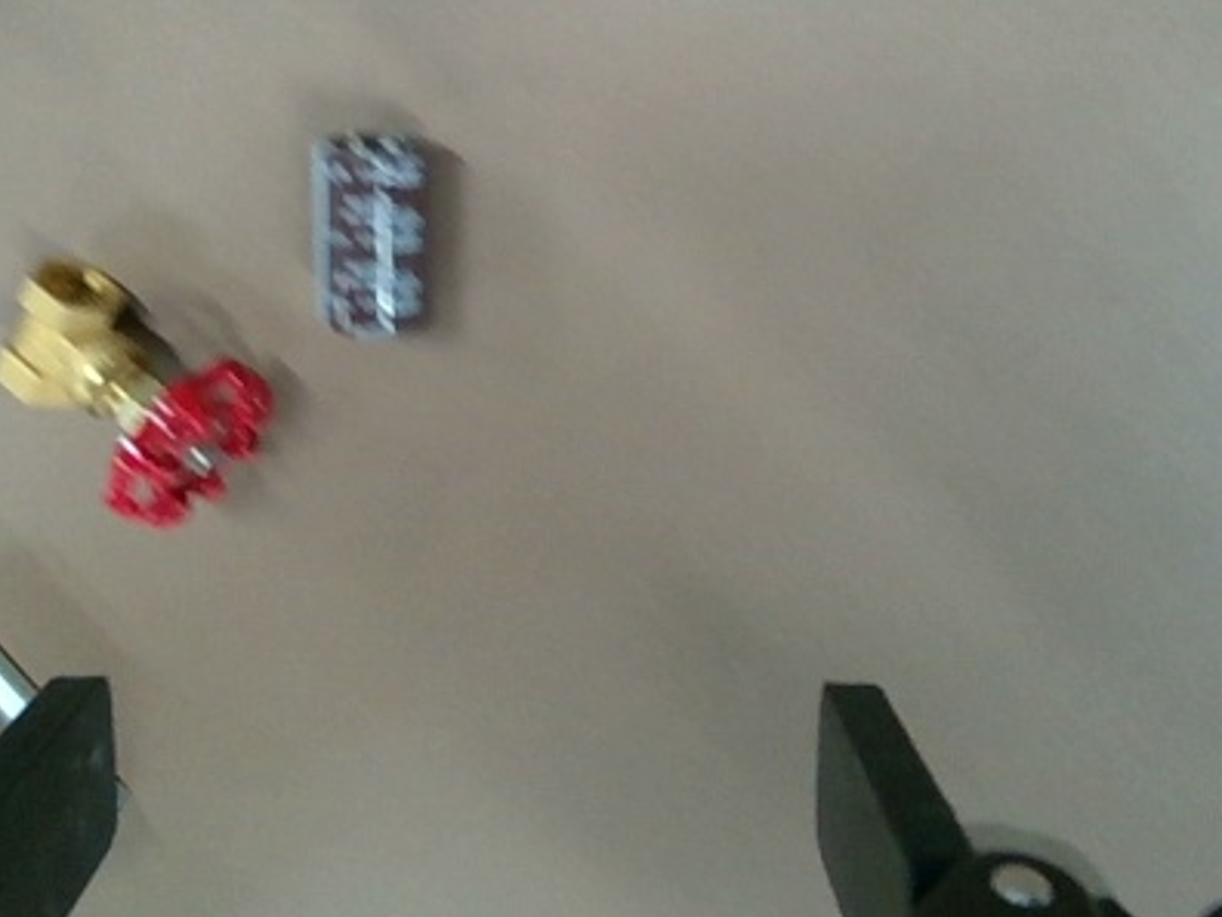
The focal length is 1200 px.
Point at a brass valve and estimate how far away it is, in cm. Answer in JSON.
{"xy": [69, 356], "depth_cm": 32.3}
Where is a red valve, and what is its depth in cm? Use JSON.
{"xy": [205, 421], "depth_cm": 30.5}
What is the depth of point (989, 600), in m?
0.321
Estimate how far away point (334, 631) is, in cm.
36.3
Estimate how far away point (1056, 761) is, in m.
0.333
